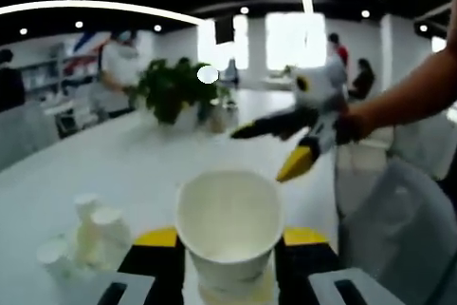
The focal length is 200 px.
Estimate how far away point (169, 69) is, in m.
0.739
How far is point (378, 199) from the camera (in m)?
0.243
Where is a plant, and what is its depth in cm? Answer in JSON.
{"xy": [169, 88], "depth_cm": 66.6}
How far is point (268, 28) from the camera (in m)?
4.694
